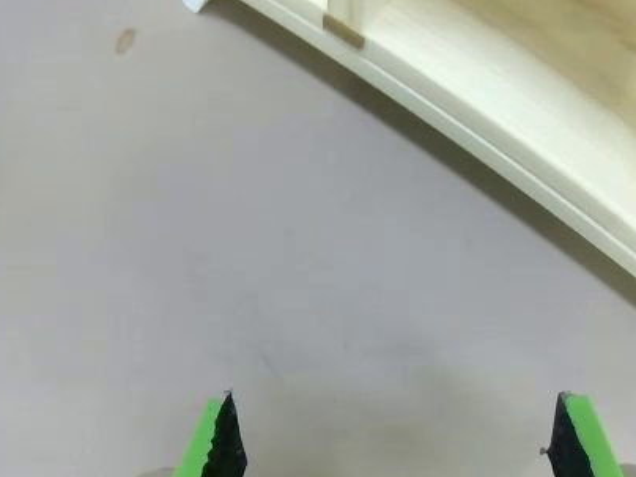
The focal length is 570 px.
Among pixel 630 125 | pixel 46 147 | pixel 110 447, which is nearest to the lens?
pixel 630 125

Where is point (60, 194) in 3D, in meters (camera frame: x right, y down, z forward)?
(-0.135, -0.023, 0.279)

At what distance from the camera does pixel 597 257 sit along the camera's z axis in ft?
0.907

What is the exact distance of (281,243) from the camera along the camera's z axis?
0.275 metres

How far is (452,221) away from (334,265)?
0.206 feet

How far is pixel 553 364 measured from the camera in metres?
0.265

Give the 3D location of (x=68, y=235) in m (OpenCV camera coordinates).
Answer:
(-0.128, -0.002, 0.274)

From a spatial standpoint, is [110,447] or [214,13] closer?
[110,447]

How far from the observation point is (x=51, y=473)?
25.0 centimetres

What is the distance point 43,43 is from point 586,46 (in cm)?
29.0

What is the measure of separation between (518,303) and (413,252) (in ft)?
0.194

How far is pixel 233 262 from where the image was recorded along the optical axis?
0.896 ft

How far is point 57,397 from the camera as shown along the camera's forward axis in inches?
10.17

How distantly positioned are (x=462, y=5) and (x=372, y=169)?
9.4 cm

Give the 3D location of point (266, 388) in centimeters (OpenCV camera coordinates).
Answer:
(-2.5, 7.0, 26.2)

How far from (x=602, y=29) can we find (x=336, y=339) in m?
0.192

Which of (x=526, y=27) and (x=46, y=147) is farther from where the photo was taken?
(x=46, y=147)

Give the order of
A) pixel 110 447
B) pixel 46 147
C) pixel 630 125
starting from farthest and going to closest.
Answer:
pixel 46 147 → pixel 110 447 → pixel 630 125

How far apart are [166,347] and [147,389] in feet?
0.075

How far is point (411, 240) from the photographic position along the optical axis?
0.276 meters

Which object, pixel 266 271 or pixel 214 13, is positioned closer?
pixel 266 271

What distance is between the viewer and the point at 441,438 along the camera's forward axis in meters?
0.258

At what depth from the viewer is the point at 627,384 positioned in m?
0.263
